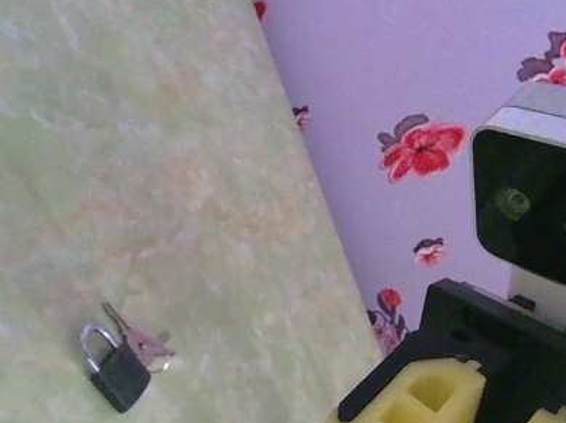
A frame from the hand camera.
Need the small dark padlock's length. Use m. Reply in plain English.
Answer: My estimate is 0.049 m.
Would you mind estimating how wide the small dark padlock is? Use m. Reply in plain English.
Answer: Best guess: 0.031 m.
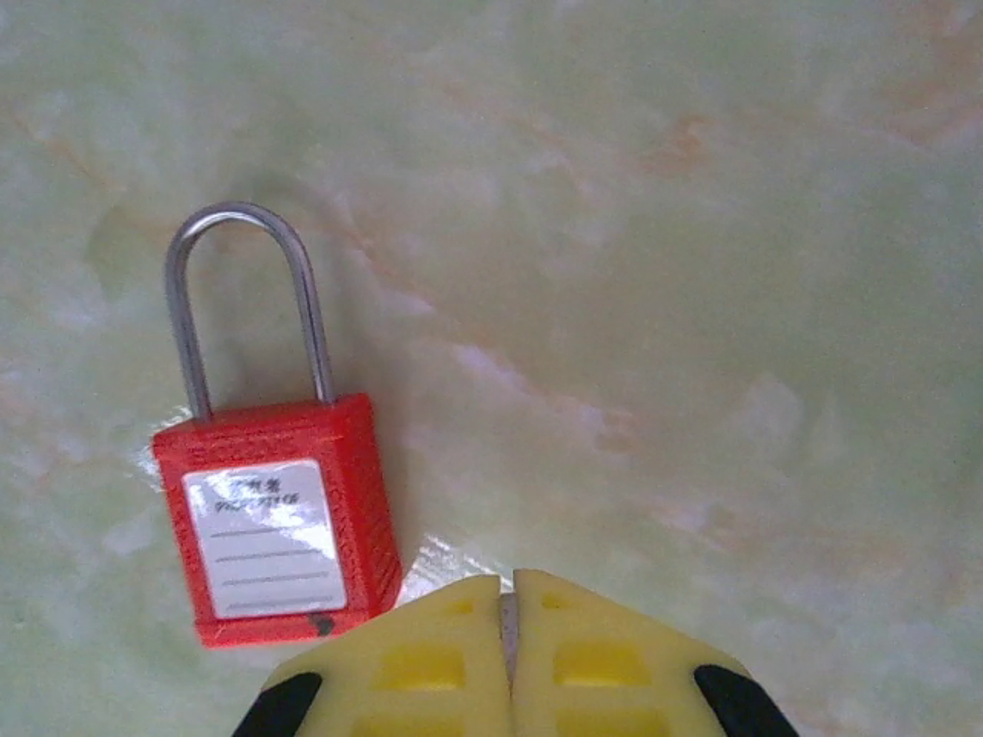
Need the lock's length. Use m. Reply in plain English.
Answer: My estimate is 0.088 m.
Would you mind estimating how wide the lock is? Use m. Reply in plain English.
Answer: Best guess: 0.041 m.
